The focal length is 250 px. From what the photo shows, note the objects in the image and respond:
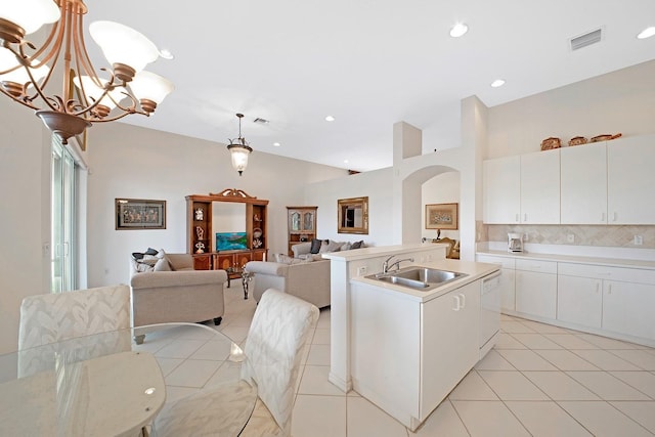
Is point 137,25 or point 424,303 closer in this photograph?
point 424,303

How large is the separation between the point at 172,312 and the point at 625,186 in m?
5.57

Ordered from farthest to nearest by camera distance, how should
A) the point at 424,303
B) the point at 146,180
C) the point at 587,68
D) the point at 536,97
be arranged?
the point at 146,180, the point at 536,97, the point at 587,68, the point at 424,303

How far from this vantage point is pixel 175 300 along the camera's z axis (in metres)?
3.02

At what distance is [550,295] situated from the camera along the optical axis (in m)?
3.19

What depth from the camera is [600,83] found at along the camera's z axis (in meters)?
3.24

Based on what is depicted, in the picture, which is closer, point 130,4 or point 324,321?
point 130,4

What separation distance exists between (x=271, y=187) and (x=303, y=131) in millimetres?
2517

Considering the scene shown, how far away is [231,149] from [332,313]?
11.1ft

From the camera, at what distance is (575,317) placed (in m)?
3.02

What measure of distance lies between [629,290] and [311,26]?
4355mm

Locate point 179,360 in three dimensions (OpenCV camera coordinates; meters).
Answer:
(-1.00, 0.96, 1.68)

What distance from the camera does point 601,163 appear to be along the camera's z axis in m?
3.05

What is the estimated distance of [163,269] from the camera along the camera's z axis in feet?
11.1

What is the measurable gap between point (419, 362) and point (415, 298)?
41 centimetres

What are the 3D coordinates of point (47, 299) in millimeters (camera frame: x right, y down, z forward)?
(-1709, 494, 1521)

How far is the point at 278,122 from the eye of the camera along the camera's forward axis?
4.77 metres

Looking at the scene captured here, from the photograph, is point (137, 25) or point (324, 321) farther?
point (324, 321)

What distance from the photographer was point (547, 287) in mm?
3219

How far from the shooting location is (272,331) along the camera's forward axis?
1.34 meters

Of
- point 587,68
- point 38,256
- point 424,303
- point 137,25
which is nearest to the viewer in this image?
point 424,303

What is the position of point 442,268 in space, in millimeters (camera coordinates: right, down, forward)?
(1130, 492, 2443)

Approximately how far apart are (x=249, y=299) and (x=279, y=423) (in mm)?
3469
